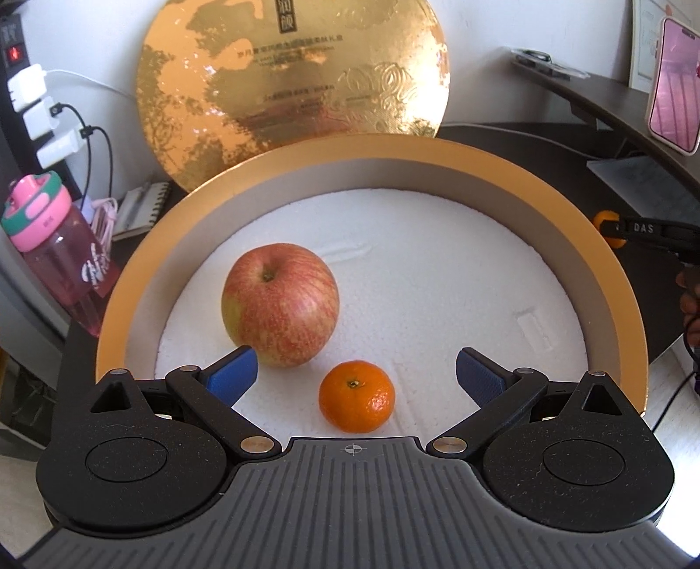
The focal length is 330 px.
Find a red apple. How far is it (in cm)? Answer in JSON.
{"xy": [280, 303], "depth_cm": 17.9}
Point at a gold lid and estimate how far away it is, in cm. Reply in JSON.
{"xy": [236, 79], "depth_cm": 28.5}
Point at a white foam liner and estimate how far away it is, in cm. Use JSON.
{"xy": [431, 277], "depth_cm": 26.7}
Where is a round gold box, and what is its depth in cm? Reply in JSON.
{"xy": [470, 176], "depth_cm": 29.7}
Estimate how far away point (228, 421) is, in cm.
6.7
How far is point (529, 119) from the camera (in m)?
0.526
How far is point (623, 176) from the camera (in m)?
0.406
